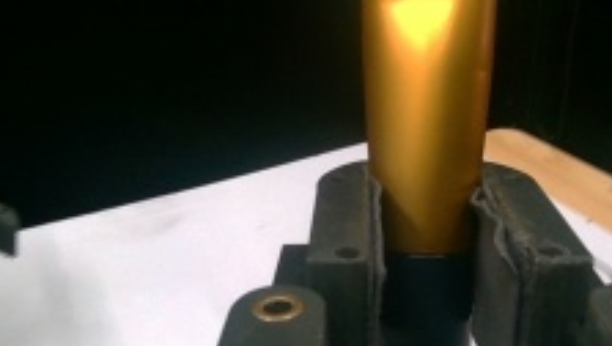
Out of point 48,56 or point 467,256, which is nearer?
point 467,256

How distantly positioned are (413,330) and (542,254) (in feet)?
0.090

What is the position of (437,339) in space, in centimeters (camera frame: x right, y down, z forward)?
(2.0, 2.6, 9.0)

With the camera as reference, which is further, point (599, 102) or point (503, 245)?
point (599, 102)

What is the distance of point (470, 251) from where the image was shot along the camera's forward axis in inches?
3.52

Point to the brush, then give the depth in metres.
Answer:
(429, 105), 0.081 metres

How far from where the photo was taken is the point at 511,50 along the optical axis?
1.373 metres

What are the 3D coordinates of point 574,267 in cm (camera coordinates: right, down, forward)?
(3.2, 1.1, 6.7)

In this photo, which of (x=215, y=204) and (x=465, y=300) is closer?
(x=465, y=300)

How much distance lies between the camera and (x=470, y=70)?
0.080 meters

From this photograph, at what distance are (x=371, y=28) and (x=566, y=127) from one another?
5.009 ft

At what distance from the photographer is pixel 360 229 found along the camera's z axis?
0.257 feet

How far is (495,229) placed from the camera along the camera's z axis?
79 millimetres

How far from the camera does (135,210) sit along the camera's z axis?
18.67 inches

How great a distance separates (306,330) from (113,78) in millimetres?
867

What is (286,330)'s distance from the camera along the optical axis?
64mm

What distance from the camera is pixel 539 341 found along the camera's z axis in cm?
7.0
